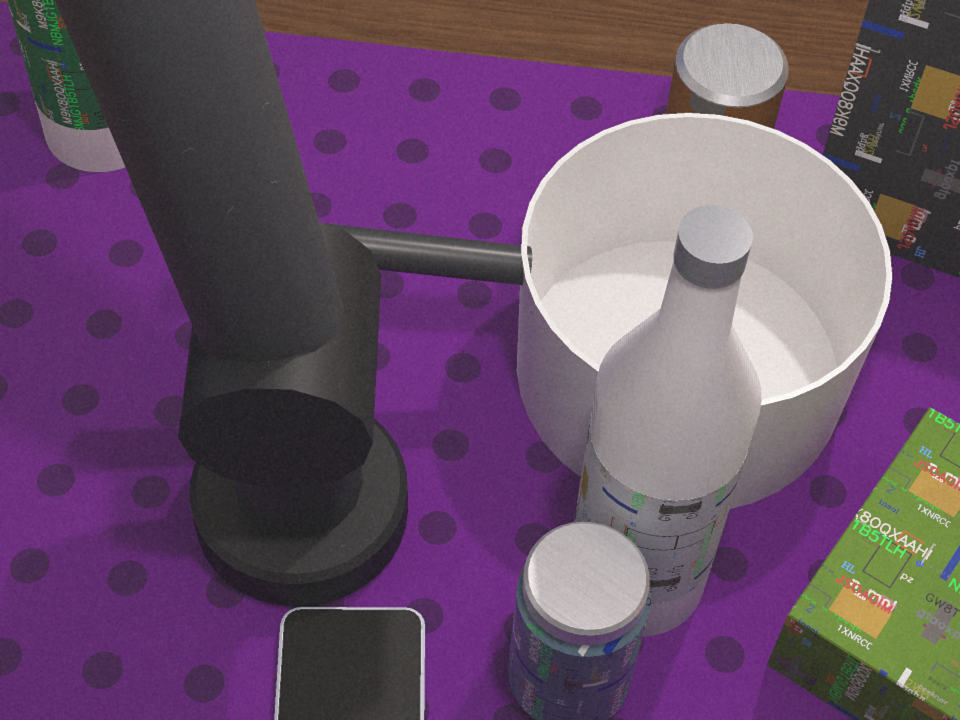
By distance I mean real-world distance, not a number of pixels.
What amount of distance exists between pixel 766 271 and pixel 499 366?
18.0 cm

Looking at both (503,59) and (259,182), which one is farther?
(503,59)

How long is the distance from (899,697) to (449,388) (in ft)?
1.027

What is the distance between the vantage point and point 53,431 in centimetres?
96.7

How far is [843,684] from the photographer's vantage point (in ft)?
2.828

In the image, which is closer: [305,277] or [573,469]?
[305,277]

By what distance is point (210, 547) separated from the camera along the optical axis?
0.893m

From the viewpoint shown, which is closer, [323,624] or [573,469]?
[323,624]

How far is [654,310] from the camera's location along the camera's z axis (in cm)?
102.3

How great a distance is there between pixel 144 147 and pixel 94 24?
0.065 meters

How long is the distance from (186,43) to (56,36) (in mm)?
413

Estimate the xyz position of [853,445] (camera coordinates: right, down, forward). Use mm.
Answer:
(217, 50, 978)

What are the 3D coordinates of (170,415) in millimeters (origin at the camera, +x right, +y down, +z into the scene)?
(-179, 32, 975)

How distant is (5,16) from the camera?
1.150 meters

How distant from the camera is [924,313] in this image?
3.387ft

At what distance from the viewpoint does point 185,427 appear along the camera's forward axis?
2.540ft

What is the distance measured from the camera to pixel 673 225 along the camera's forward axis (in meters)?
1.040

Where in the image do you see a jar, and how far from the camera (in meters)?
(578, 623), 0.780 meters
